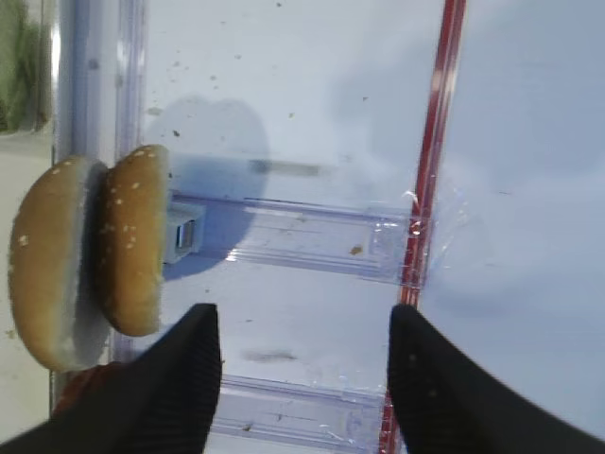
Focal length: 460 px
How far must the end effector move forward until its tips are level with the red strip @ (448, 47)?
Approximately 15 cm
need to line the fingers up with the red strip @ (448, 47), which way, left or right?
Right
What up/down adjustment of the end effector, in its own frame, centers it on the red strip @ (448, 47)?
Up by 7 cm
